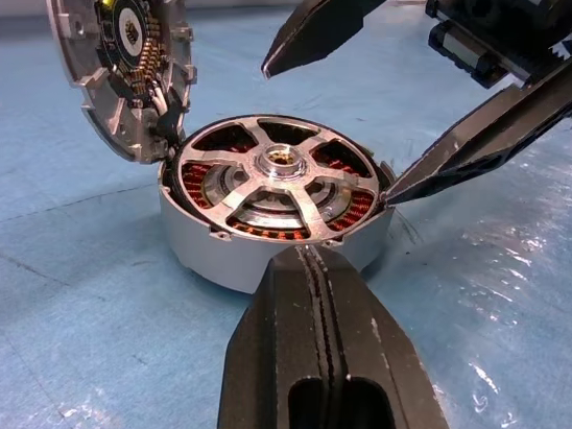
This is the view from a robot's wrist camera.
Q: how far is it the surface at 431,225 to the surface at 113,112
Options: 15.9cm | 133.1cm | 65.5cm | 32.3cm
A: 15.9cm
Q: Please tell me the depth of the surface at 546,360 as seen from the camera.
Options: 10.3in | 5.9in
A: 5.9in
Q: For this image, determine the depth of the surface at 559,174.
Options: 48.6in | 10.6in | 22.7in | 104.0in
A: 10.6in
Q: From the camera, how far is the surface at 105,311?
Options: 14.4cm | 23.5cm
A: 14.4cm
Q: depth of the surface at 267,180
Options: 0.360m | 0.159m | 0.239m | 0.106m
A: 0.159m
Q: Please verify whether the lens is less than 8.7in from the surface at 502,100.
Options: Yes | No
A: Yes
